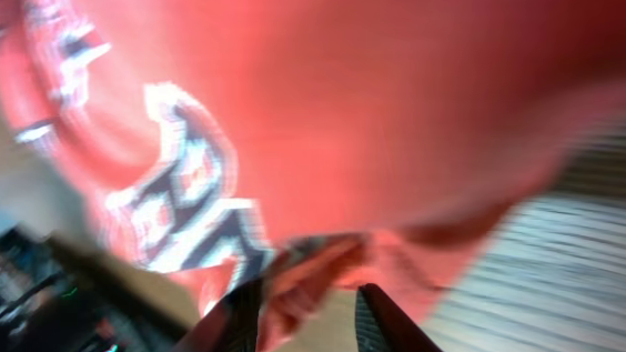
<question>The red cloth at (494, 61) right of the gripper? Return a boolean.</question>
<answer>True</answer>
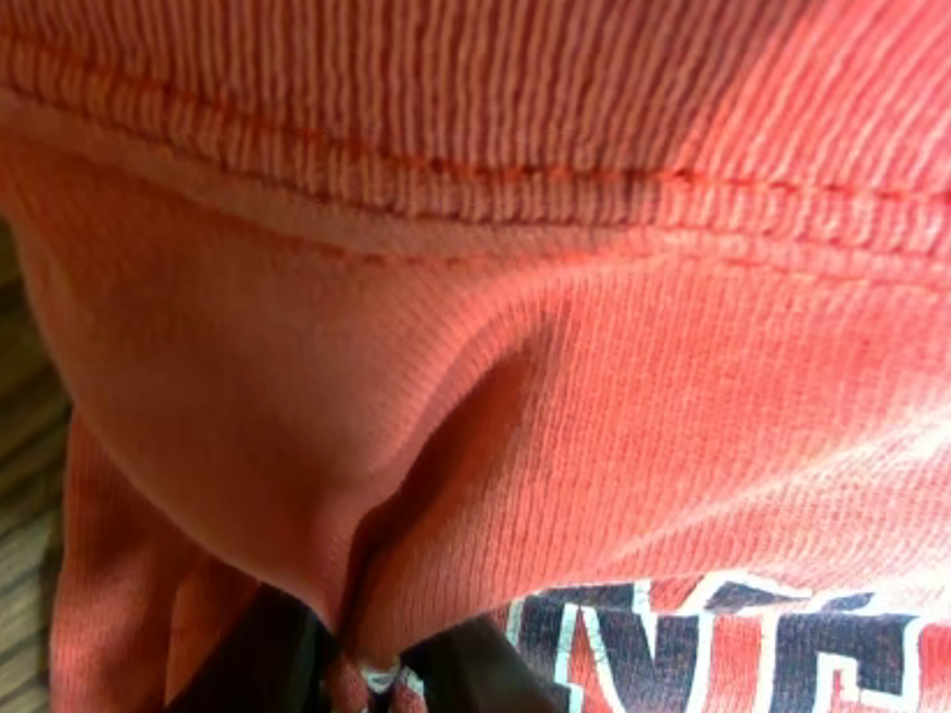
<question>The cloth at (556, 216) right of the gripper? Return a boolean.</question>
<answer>True</answer>
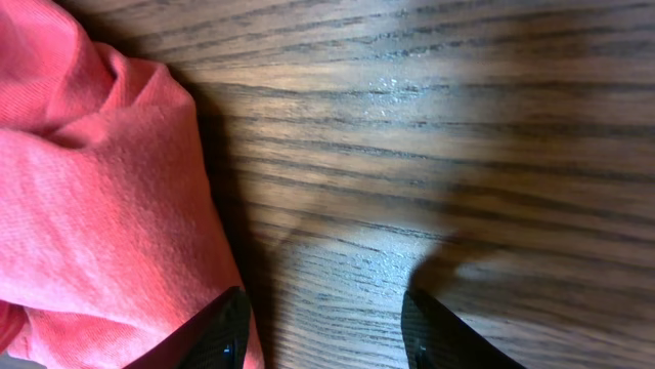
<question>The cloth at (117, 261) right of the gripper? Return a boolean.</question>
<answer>False</answer>
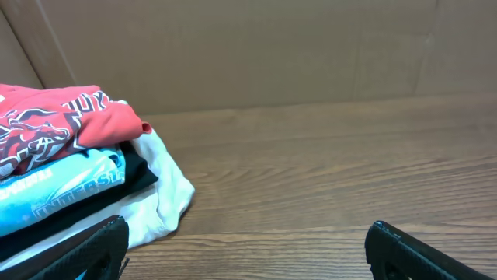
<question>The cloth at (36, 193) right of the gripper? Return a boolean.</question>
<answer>False</answer>
